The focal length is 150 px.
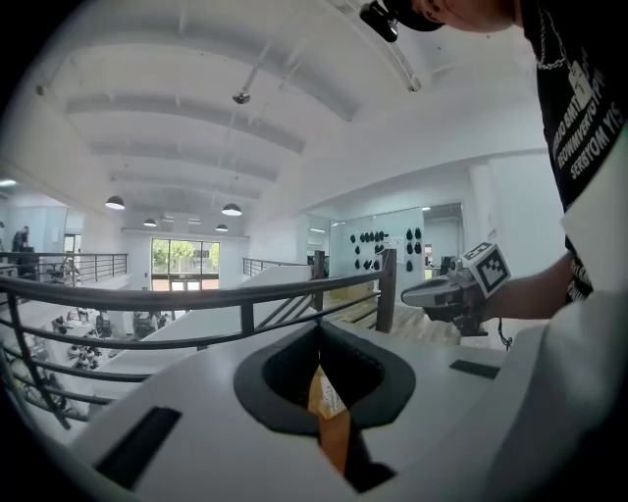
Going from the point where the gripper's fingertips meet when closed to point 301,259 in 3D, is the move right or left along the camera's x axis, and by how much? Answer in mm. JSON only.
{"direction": "left", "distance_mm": 367}

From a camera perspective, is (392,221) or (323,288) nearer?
(323,288)

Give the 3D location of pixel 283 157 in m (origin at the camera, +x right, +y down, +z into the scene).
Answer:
(-0.874, -2.490, 3.565)

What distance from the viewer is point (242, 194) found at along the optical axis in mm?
4981

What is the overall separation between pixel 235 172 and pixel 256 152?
895 millimetres

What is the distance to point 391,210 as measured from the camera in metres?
3.449

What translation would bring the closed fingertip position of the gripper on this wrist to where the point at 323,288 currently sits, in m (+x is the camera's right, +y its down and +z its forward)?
(0.043, 0.205, 0.847)

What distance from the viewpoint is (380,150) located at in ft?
5.812

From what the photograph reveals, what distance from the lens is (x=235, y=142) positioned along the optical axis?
2.793 m

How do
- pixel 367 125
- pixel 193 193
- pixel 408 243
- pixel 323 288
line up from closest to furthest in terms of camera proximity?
pixel 323 288
pixel 367 125
pixel 408 243
pixel 193 193

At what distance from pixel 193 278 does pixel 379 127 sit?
8.083 metres

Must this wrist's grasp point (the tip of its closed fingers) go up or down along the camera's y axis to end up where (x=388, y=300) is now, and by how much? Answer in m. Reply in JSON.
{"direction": "down", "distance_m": 0.567}

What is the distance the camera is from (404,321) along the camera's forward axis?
2374 mm

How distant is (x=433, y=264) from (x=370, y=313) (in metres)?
6.059

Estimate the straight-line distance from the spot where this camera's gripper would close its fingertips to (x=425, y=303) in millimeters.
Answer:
219

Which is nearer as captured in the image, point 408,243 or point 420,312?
point 420,312

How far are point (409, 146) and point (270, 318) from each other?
10.216 feet

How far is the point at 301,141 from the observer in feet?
10.019

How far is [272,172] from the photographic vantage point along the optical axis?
4244mm

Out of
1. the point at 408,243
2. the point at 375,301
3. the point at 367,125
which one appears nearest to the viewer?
the point at 367,125

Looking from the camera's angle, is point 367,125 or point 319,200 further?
point 319,200

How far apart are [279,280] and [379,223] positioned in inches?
118.43

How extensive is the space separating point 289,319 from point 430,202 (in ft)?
12.071

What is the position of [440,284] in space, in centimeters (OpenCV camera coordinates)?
(24.0, 6.8, 23.3)

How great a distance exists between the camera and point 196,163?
2.913 metres

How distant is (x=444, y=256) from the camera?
5054 mm

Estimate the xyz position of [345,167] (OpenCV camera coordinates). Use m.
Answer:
(0.505, -1.382, 2.263)
